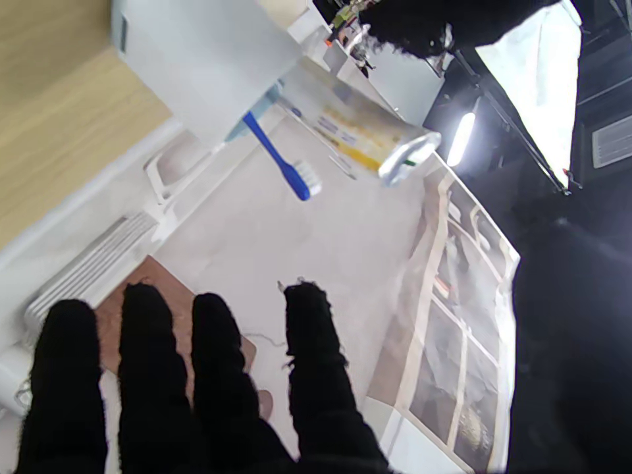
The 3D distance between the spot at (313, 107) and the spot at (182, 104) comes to 3.7 inches.
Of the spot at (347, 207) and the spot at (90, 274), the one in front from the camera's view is the spot at (90, 274).
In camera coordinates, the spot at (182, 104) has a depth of 9.9 inches.
